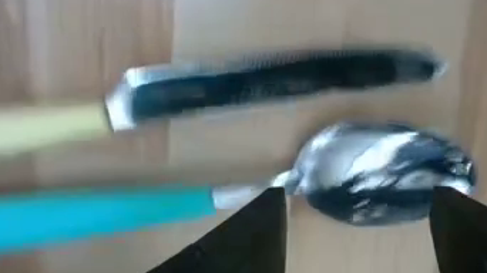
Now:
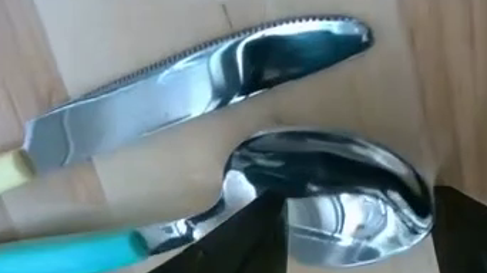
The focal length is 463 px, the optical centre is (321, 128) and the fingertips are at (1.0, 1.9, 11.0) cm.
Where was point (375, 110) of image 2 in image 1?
[426, 116]
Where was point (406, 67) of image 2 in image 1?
[455, 93]
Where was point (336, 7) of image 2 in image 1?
[423, 43]
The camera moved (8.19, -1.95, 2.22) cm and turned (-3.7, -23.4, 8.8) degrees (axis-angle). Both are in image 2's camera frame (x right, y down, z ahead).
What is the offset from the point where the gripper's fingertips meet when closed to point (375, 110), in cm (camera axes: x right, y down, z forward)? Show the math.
In image 1: (426, 116)
Lens distortion: small
Corrected for the turn = (426, 116) rotated by (3.7, 23.4, -8.8) degrees = (653, 44)
Parallax in x = 653 - 375 = 278 px
Pixels from centre = 653 - 321 = 332 px
Depth = (focal length × move right - pixels from centre × move ahead) / parallax = (463 × 8.19 - 332 × 2.22) / 278 = (3791.97 - 737.04) / 278 = 3054.93 / 278 = 11.0 cm
Right of the camera = (x - centre x) × depth / focal length = (375 - 321) × 11.0 / 463 = 1.3 cm
Down from the camera = (y - centre y) × depth / focal length = (110 - 128) × 11.0 / 463 = -0.4 cm
From the fingertips = (right, down, depth) - fingertips = (1.3, -0.4, 11.0) - (1.0, 1.9, 11.0) = (0.3, -2.3, 0.0) cm
Between the fingers? no
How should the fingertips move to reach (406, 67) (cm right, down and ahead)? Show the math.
In image 1: (455, 93)
Lens distortion: small
Corrected for the turn = (455, 93) rotated by (3.7, 23.4, -8.8) degrees = (693, 8)
Parallax in x = 693 - 406 = 287 px
Pixels from centre = 693 - 321 = 372 px
Depth = (focal length × move right - pixels from centre × move ahead) / parallax = (463 × 8.19 - 372 × 2.22) / 287 = (3791.97 - 825.84) / 287 = 2966.13 / 287 = 10.3 cm
Right of the camera = (x - centre x) × depth / focal length = (406 - 321) × 10.3 / 463 = 1.9 cm
Down from the camera = (y - centre y) × depth / focal length = (67 - 128) × 10.3 / 463 = -1.4 cm
From the fingertips = (right, down, depth) - fingertips = (1.9, -1.4, 10.3) - (1.0, 1.9, 11.0) = (0.9, -3.3, -0.7) cm
Between the fingers? no
